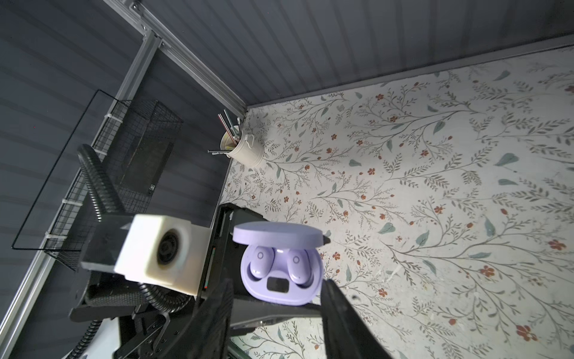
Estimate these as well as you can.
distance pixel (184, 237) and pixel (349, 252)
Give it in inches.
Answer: That's roughly 16in.
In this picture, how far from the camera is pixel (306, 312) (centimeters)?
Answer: 13cm, roughly.
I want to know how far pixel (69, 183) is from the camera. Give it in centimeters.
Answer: The depth is 47cm.
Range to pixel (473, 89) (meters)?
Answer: 0.42m from the camera.
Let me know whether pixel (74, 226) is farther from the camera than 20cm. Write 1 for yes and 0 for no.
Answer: 1
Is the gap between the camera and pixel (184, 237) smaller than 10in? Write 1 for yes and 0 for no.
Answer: 1
